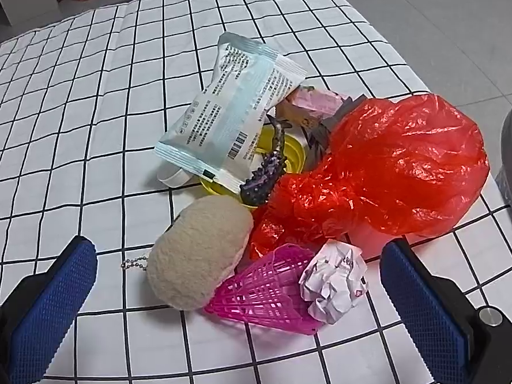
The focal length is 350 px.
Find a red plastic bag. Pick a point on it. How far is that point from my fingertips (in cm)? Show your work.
Where the fingertips would meet: pixel (238, 233), depth: about 13.1 cm
Red plastic bag: pixel (406, 167), depth: about 18.1 cm
Forward = object depth - fingertip depth = 18.1 - 13.1 = 5.0 cm
Right of the fingertips: about 9.4 cm
Down from the fingertips: about -2.0 cm
Straight-line distance = sqrt(forward^2 + right^2 + down^2) = sqrt(5.0^2 + 9.4^2 + (-2.0)^2) = 10.8 cm
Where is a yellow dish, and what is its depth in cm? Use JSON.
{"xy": [294, 154], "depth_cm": 26.3}
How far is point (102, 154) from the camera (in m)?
0.300
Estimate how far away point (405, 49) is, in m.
1.086
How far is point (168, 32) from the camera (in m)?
0.434
